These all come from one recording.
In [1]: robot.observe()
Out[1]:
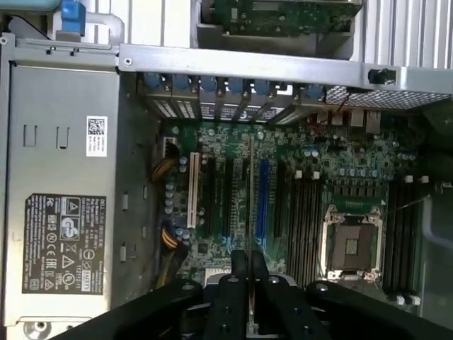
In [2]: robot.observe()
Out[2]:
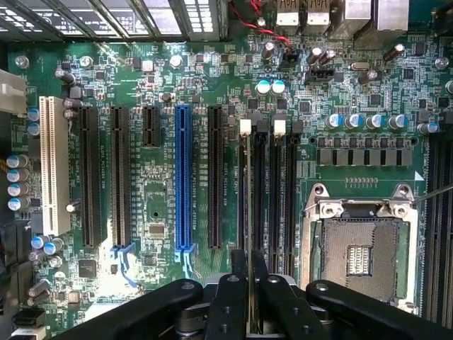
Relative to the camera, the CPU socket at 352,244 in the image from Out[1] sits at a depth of 341 mm.
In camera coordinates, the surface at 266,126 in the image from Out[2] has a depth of 163 mm.
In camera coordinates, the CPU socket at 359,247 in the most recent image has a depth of 183 mm.
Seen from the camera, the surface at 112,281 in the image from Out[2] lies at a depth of 187 mm.
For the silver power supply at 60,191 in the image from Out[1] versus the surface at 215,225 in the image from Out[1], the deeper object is the surface at 215,225 in the image from Out[1].
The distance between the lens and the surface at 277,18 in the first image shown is 297 mm.
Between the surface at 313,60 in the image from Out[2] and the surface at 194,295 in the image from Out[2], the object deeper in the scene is the surface at 313,60 in the image from Out[2].
